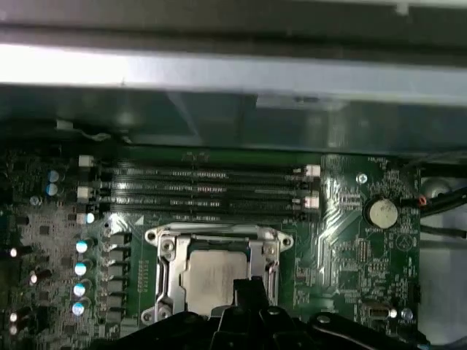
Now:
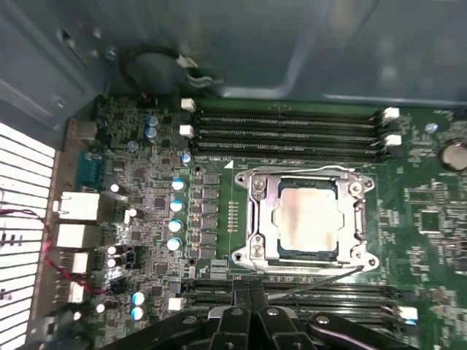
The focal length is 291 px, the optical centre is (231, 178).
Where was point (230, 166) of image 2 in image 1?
[141, 222]
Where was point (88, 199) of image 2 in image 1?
out of view
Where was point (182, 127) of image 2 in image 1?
[79, 189]
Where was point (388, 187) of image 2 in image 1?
[308, 245]
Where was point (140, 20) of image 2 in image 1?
out of view
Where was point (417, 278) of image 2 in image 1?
hidden
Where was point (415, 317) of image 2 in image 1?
out of view
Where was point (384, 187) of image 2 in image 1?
[303, 245]
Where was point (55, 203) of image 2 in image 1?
out of view
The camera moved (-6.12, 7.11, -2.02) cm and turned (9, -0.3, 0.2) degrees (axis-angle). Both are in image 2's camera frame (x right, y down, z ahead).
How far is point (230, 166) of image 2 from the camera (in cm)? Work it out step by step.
In image 1: (141, 222)
Lens distortion: small
Without the rotation = (141, 222) rotated by (-9, 0.3, -0.2) degrees = (140, 271)
Disparity in y = 271 − 166 = 105 px
Pixels from centre = 271 − 178 = 93 px
Depth = (focal length × move down − pixels from centre × move ahead) ÷ disparity = (291 × 7.11 − 93 × (-2.02)) ÷ 105 = (2069.01 − (-187.86)) ÷ 105 = 2256.87 ÷ 105 = 21.5 cm
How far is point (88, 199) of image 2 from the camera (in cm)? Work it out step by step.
In image 1: out of view, so can't triangulate
Depth by eye ≈ 17.9 cm
